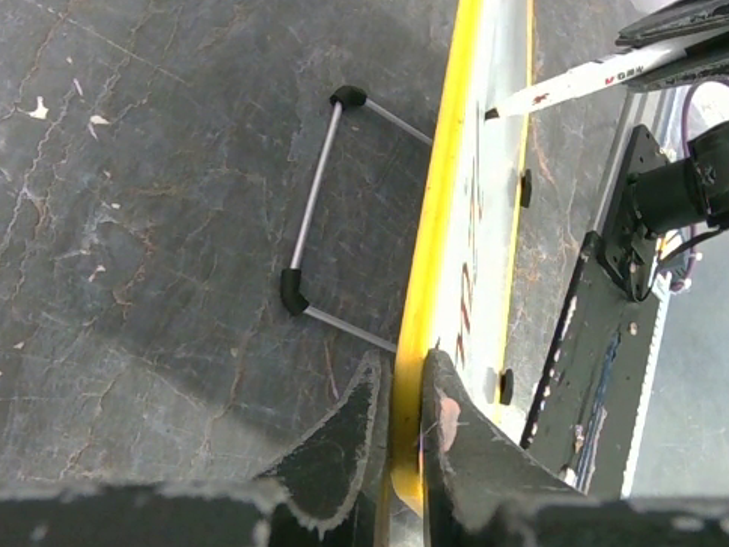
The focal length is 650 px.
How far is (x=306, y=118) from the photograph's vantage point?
396 mm

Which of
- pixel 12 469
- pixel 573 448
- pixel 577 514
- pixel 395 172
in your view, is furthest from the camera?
pixel 573 448

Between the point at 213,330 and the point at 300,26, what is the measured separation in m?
0.20

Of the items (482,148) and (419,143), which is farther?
(419,143)

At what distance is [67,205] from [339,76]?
0.634ft

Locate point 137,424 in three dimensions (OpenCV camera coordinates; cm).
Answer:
(-10.0, 6.7, 29.7)

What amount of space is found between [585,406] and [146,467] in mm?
343

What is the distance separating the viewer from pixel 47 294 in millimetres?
287

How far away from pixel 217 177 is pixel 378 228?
108 millimetres

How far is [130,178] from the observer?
321 mm

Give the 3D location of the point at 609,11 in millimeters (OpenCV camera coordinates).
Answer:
(269, -287, 696)

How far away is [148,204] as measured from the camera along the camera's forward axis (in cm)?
32.4

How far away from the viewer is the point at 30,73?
30.4cm

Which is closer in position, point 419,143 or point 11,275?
point 11,275

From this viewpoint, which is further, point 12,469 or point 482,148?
point 12,469

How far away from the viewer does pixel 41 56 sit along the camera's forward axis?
0.31m

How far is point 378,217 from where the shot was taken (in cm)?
41.4

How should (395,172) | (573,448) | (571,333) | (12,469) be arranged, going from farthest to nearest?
(571,333)
(573,448)
(395,172)
(12,469)

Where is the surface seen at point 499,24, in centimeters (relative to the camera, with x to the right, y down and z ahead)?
(4.6, -8.4, 21.9)

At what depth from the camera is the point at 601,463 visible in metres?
0.50

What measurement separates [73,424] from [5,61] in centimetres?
16.2

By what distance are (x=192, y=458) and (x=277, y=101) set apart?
20.4 centimetres

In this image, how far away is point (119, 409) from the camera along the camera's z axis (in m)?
0.29
